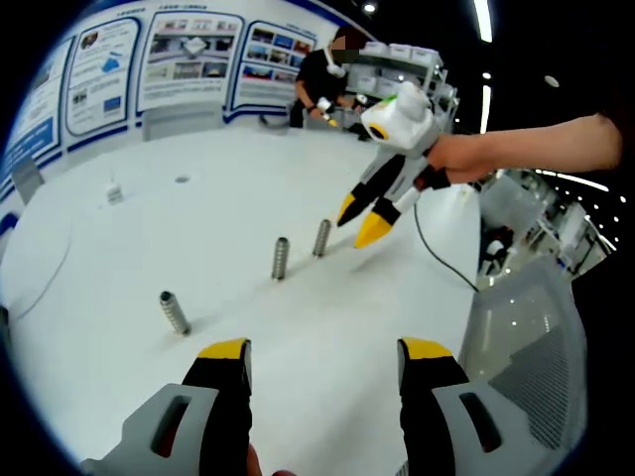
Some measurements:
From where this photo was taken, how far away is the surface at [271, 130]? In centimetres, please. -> 89.6 cm
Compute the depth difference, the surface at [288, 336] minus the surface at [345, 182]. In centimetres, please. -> -36.4 cm
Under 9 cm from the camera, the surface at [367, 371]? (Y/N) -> N
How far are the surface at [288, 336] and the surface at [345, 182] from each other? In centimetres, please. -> 45.6 cm
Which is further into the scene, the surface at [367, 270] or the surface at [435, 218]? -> The surface at [435, 218]
